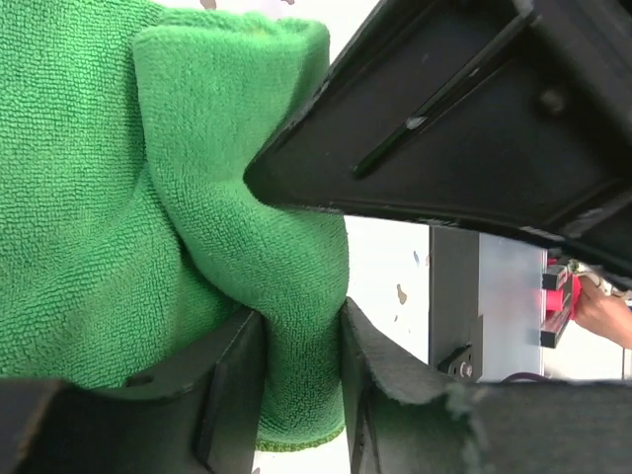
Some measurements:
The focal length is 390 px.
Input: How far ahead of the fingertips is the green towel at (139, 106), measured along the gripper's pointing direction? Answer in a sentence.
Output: Only counting the approach direction, the green towel at (139, 106) is forward of the fingertip plane by 2.3 centimeters.
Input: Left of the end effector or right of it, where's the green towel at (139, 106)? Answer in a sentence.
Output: To center on the green towel at (139, 106), the arm must translate left.
